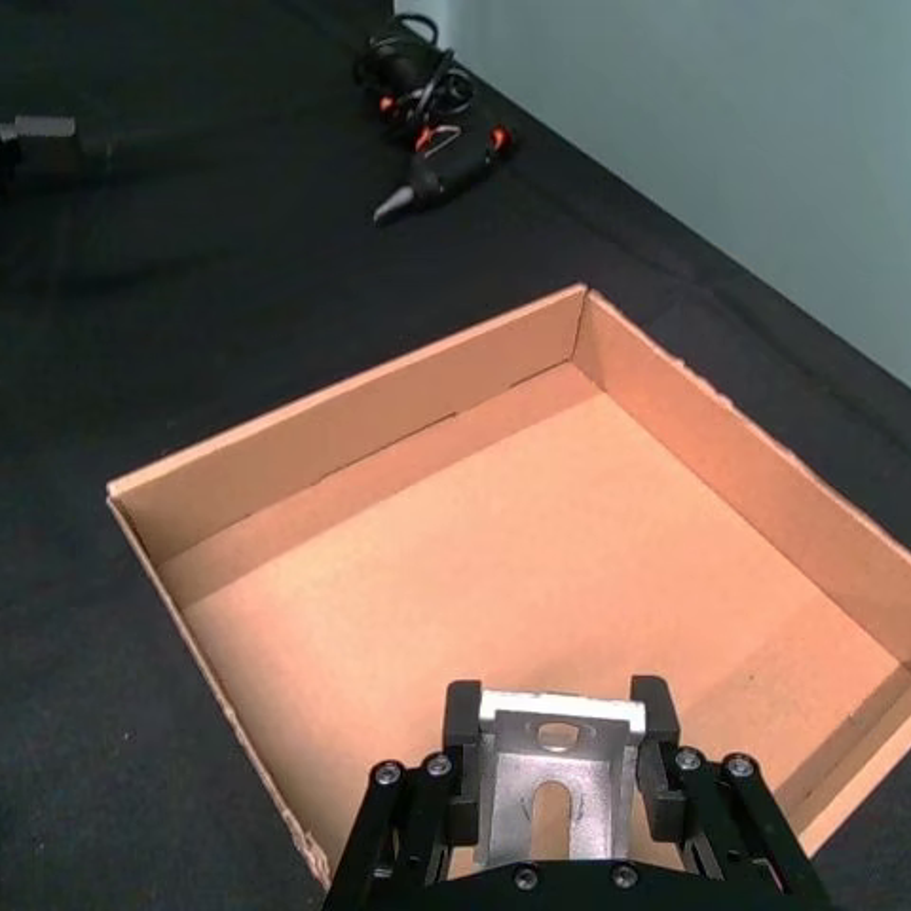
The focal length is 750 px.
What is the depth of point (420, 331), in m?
0.35
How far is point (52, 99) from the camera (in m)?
0.45
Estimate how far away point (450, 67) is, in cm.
43.4
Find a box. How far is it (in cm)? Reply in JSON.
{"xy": [528, 503], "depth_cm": 29.0}
